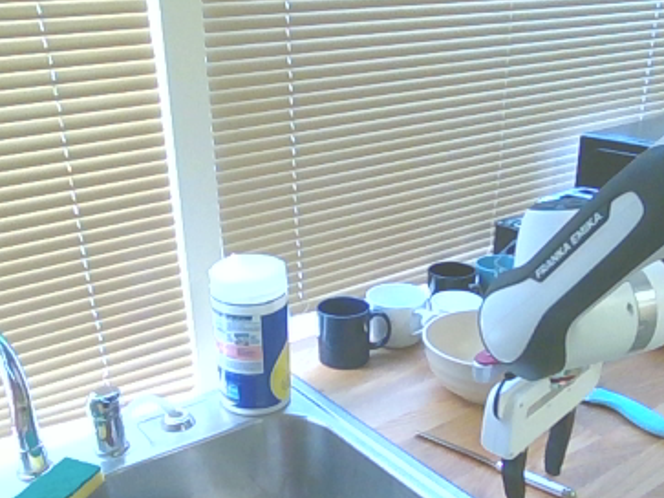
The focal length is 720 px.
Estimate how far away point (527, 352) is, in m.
0.608
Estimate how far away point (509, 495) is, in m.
0.819
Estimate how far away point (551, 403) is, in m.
0.781
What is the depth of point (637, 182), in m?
0.494
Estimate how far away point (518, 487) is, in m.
0.801
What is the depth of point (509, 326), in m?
0.616
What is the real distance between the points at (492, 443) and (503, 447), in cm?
1.3
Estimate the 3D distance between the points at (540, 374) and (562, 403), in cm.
21.0
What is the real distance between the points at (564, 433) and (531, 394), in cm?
14.1
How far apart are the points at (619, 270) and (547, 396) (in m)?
0.287
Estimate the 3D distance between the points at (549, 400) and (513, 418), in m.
0.076
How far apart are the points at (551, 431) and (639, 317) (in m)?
0.274
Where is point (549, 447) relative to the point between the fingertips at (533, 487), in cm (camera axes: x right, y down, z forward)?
2.5, -4.5, 1.4
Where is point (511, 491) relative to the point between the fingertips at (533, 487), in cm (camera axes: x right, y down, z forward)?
-3.9, -0.5, -3.9
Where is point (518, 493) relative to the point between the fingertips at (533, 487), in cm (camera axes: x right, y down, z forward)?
-3.3, -0.5, -4.7
